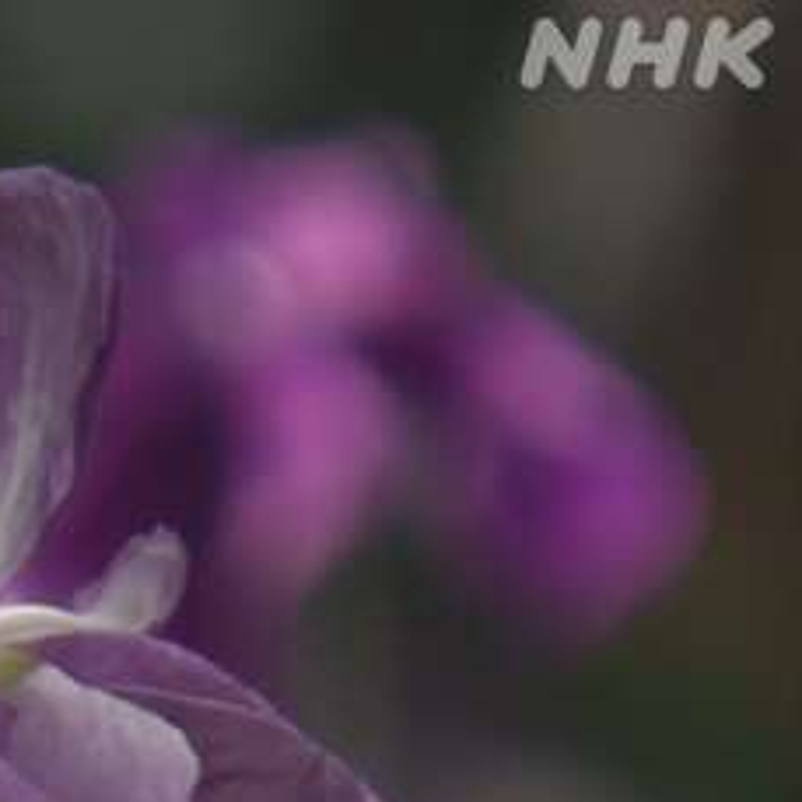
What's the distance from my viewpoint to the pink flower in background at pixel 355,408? 28.8 in
